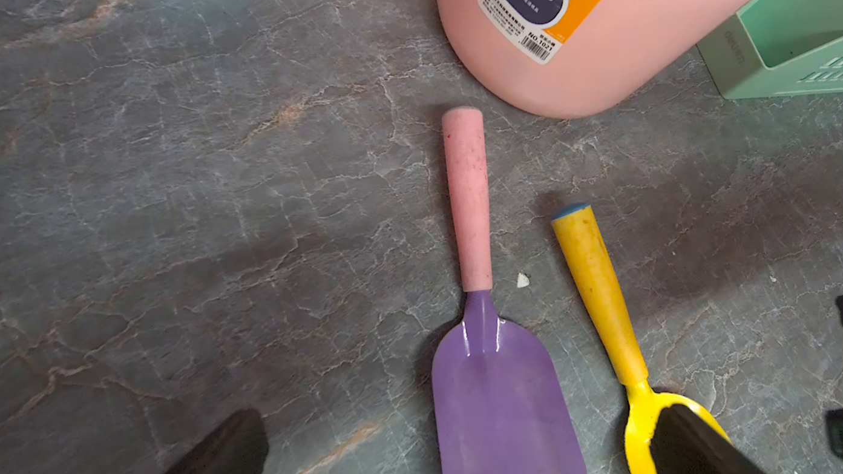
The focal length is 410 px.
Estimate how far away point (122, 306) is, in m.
0.185
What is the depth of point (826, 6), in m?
0.352
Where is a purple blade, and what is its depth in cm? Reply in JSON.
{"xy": [510, 451], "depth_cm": 20.2}
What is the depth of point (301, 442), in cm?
18.8
